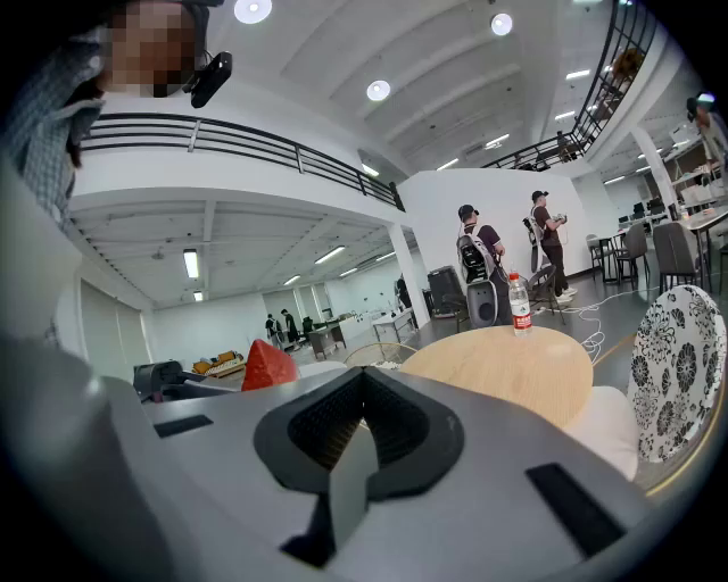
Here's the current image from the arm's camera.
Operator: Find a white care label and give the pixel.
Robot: Not in this picture.
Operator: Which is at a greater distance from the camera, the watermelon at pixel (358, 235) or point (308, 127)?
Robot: No watermelon in view.
Operator: Tell me the distance from the viewpoint to point (312, 296). (Unit: metres) Just the number.
Robot: 5.91
Operator: what is distance of point (485, 348) to the camera
(Unit: metres) Just the number.
Robot: 0.49
Operator: Can you see the table?
Robot: Yes.
